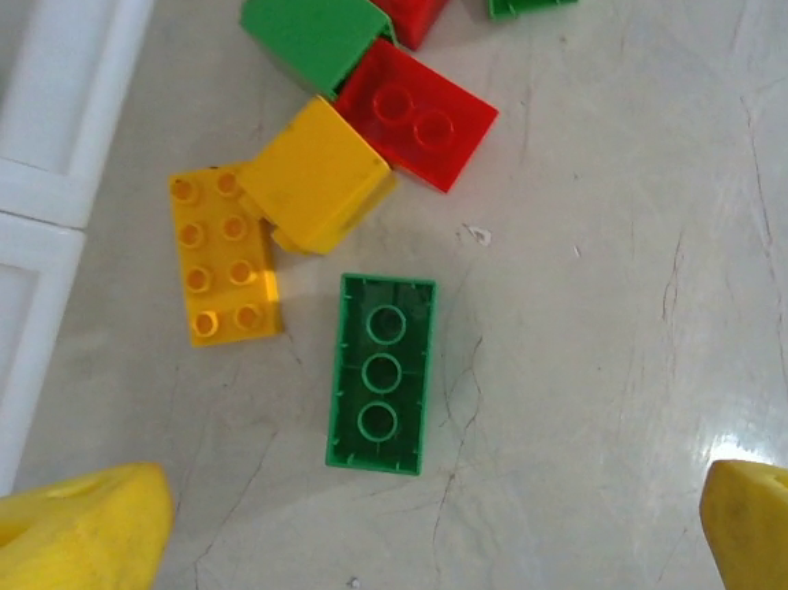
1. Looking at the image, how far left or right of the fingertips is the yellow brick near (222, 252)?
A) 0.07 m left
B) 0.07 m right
A
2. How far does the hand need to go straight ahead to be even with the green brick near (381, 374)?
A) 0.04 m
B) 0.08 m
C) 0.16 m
B
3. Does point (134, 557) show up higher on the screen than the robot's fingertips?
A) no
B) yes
A
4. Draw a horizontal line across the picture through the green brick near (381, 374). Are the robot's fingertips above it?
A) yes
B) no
B
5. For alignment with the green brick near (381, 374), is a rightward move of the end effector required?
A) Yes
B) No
B
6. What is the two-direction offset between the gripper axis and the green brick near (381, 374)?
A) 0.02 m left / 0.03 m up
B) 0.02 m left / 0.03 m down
B
